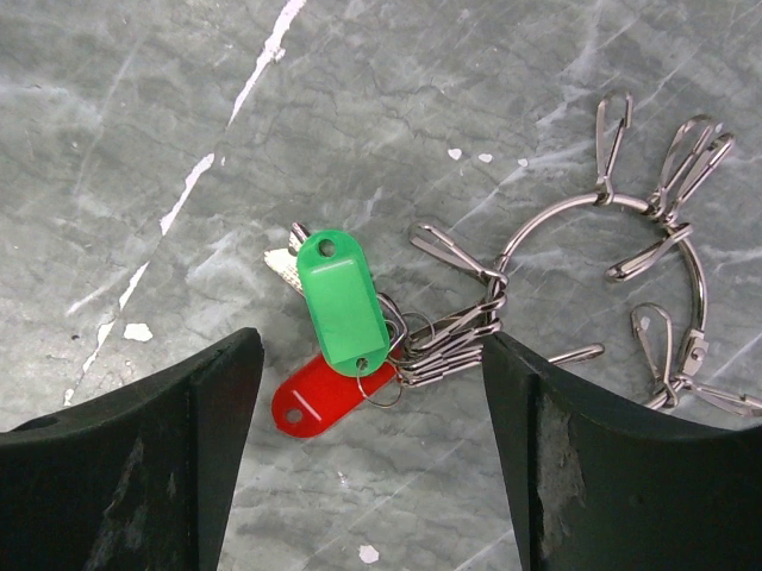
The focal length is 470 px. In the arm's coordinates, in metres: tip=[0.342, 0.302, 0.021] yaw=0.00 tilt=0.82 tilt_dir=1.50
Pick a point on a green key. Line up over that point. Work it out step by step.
Green key: at (343, 299)
Where the gripper would land: (380, 335)
Error right in the image ≈ -0.012 m
Error up in the image ≈ 0.012 m
Image right, in the arm's axes = (cos(yaw), sin(yaw)) = (cos(0.00), sin(0.00)) = (1.000, 0.000)
Image up, in the arm's axes = (-sin(yaw), cos(yaw)) = (0.000, 1.000)
Move = error right · image right + error up · image up = -0.012 · (1.000, 0.000) + 0.012 · (0.000, 1.000) = (-0.012, 0.012) m
New position = tip + move = (0.342, 0.302) + (-0.012, 0.012) = (0.330, 0.314) m
Length of the move = √((-0.012)² + 0.012²) = 0.017 m
Already lined up (within 0.02 m)? 0.017 < 0.02, so yes
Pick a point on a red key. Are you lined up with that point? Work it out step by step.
Red key: at (312, 408)
Where the gripper would land: (380, 335)
Error right in the image ≈ -0.023 m
Error up in the image ≈ -0.026 m
Image right, in the arm's axes = (cos(yaw), sin(yaw)) = (cos(0.00), sin(0.00)) = (1.000, 0.000)
Image up, in the arm's axes = (-sin(yaw), cos(yaw)) = (0.000, 1.000)
Move = error right · image right + error up · image up = -0.023 · (1.000, 0.000) + (-0.026) · (0.000, 1.000) = (-0.023, -0.026) m
New position = tip + move = (0.342, 0.302) + (-0.023, -0.026) = (0.319, 0.276) m
Length of the move = √((-0.023)² + (-0.026)²) = 0.035 m
Lined up (within 0.02 m)? 0.035 ≥ 0.02, so no
